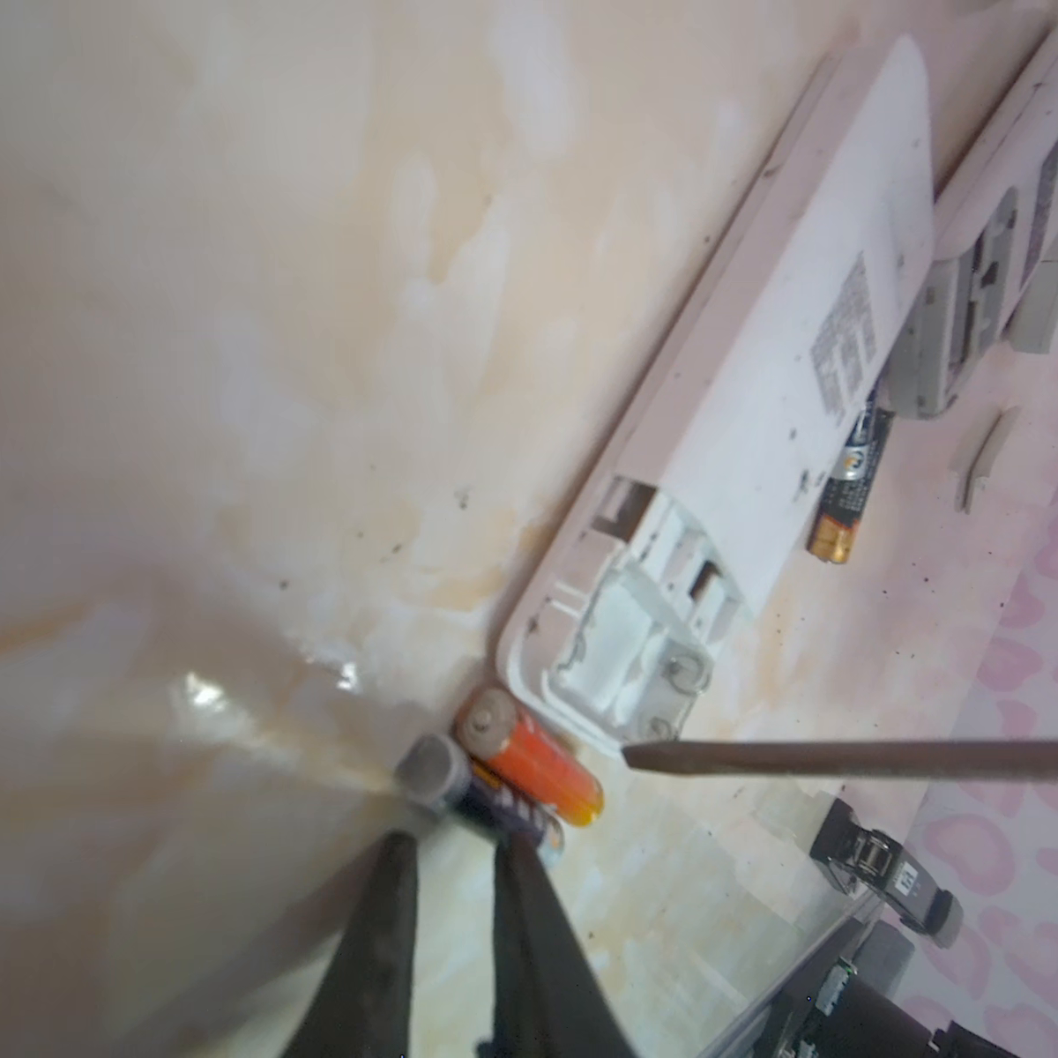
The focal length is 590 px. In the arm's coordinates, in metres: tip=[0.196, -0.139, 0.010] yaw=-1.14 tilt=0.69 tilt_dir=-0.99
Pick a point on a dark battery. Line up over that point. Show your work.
Dark battery: pixel (443, 780)
Where the gripper would land: (421, 841)
Offset right in the image ≈ 0.000 m
Offset up in the image ≈ 0.017 m
Image right, in the arm's axes = (cos(yaw), sin(yaw)) = (cos(-1.14), sin(-1.14)) = (0.418, -0.909)
Image up, in the arm's axes = (-sin(yaw), cos(yaw)) = (0.909, 0.418)
Move = offset right * image right + offset up * image up = 0.000 * (0.418, -0.909) + 0.017 * (0.909, 0.418) = (0.015, 0.007) m
Goal = tip + move = (0.196, -0.139) + (0.015, 0.007) = (0.211, -0.132) m
Distance to move = sqrt(0.015^2 + 0.007^2) = 0.017 m
Lined up before moving (within 0.02 m)? 0.017 < 0.02, so yes
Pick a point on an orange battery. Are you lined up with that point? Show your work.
Orange battery: pixel (502, 736)
Where the gripper would land: (421, 841)
Offset right in the image ≈ 0.010 m
Offset up in the image ≈ 0.021 m
Image right, in the arm's axes = (cos(yaw), sin(yaw)) = (cos(-1.14), sin(-1.14)) = (0.418, -0.909)
Image up, in the arm's axes = (-sin(yaw), cos(yaw)) = (0.909, 0.418)
Move = offset right * image right + offset up * image up = 0.010 * (0.418, -0.909) + 0.021 * (0.909, 0.418) = (0.023, 0.000) m
Goal = tip + move = (0.196, -0.139) + (0.023, 0.000) = (0.219, -0.139) m
Distance to move = sqrt(0.023^2 + 0.000^2) = 0.023 m
Lined up (within 0.02 m)? 0.023 >= 0.02, so no
